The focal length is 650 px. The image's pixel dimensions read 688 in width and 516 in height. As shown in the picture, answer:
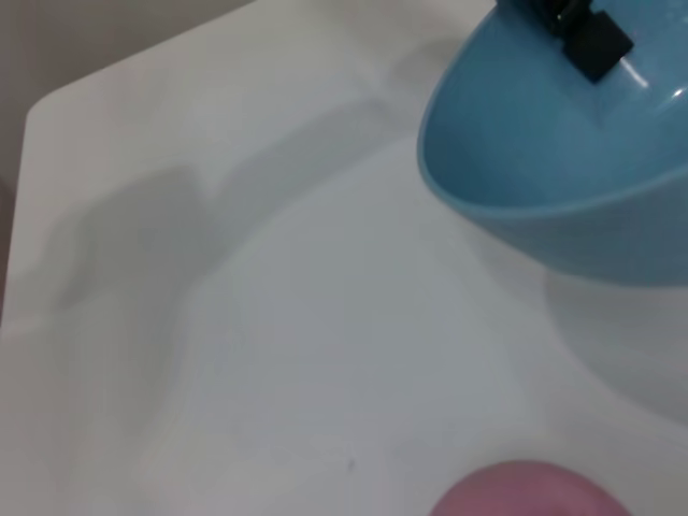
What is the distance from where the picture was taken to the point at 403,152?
36.6 cm
